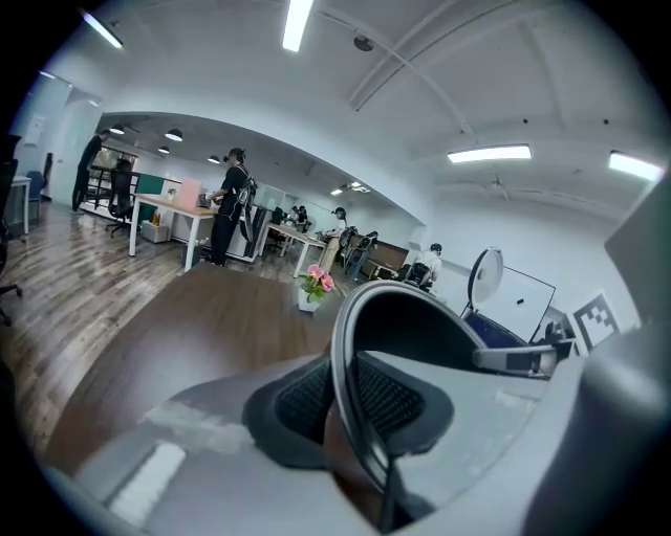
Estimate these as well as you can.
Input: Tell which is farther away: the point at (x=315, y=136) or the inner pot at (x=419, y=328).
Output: The point at (x=315, y=136) is deeper.
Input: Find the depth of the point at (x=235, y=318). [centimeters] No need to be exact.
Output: 33 cm from the camera.
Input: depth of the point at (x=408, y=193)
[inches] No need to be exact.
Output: Estimated at 119 in.
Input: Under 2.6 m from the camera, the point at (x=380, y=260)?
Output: no
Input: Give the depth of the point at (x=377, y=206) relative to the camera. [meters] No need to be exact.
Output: It's 5.26 m away.
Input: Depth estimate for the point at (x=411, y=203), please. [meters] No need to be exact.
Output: Looks like 3.13 m.
